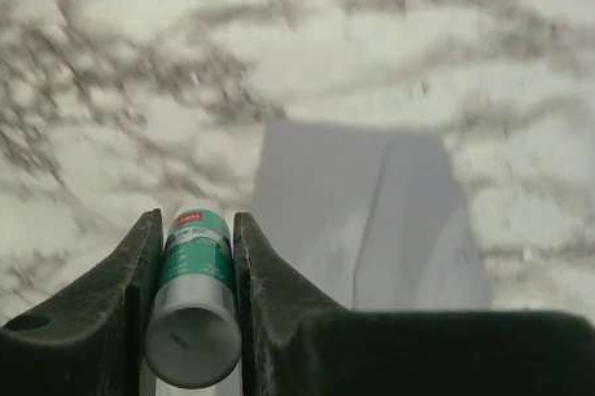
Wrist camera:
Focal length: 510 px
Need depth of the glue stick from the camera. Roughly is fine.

0.10 metres

